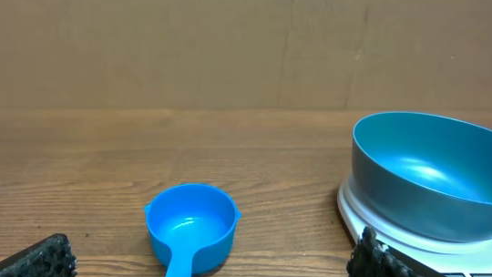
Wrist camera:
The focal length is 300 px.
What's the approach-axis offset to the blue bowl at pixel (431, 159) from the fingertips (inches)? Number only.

9.6

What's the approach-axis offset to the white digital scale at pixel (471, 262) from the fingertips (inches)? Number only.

4.9

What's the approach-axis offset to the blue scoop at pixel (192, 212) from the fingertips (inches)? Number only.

7.5

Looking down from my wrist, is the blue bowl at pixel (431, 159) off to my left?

no

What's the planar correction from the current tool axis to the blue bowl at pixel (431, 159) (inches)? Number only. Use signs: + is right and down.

[10.2, 3.9]

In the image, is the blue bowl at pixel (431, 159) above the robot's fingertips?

yes

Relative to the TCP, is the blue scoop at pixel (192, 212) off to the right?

no

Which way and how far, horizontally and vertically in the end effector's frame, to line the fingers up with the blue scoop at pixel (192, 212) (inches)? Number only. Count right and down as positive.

[-1.1, 5.4]

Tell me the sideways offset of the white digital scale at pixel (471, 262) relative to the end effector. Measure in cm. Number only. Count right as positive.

23.3

